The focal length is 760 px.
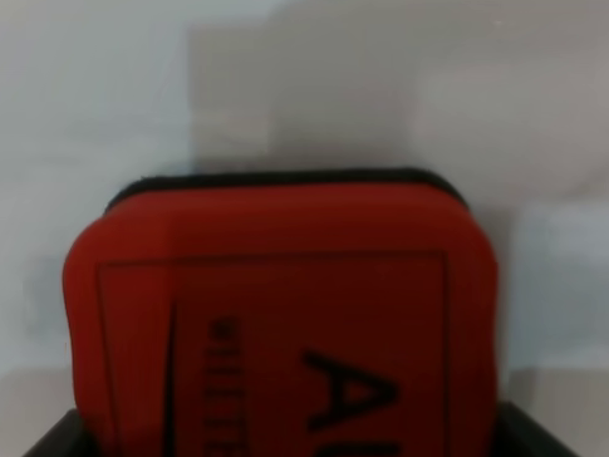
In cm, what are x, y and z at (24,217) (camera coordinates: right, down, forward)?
(-4.3, -0.2, 11.6)

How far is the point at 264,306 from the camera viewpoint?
9.5 centimetres

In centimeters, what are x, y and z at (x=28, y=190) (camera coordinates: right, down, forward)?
(-4.2, -0.6, 11.5)

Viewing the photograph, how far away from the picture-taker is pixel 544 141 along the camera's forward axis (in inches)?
4.52

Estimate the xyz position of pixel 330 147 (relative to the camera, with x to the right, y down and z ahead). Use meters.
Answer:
(0.004, -0.012, 0.114)

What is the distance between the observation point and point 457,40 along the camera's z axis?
110 mm

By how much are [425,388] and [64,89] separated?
6.6cm

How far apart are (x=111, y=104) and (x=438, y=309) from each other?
0.055 m

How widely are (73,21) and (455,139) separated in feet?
0.189

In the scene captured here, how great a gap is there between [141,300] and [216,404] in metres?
0.017

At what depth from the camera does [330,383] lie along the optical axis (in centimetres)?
9.7

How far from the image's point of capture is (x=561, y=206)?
0.118 metres

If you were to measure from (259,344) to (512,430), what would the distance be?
0.126ft

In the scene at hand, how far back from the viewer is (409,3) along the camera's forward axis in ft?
0.356

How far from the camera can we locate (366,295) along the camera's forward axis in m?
0.095

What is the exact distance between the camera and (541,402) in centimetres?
12.8

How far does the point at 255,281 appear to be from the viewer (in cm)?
9.5
